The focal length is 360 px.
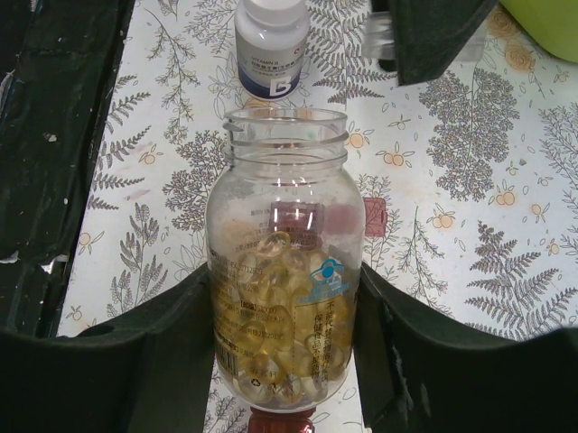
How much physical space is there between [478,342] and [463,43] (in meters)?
0.085

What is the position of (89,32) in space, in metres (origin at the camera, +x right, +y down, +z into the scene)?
(-0.166, -0.157, 0.291)

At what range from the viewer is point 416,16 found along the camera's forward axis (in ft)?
0.319

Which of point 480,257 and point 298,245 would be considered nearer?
point 298,245

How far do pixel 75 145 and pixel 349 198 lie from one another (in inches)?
9.80

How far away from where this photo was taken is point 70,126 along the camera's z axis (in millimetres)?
269

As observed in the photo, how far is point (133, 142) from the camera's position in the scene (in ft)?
0.879

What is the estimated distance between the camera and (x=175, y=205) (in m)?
0.259

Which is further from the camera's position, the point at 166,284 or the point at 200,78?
the point at 200,78

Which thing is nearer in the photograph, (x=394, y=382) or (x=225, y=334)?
(x=394, y=382)

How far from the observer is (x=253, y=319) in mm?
101

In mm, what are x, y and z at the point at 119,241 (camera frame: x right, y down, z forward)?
(-119, 15, 249)

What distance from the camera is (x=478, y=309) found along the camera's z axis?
260 mm

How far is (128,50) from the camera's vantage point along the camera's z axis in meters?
0.287

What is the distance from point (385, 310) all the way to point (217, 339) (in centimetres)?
5.8

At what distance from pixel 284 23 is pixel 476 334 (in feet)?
0.681

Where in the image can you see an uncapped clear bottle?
[284,271]

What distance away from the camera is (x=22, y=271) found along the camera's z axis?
24.0 cm

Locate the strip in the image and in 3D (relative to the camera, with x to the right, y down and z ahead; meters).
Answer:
(375,217), at (0.058, -0.002, 0.240)
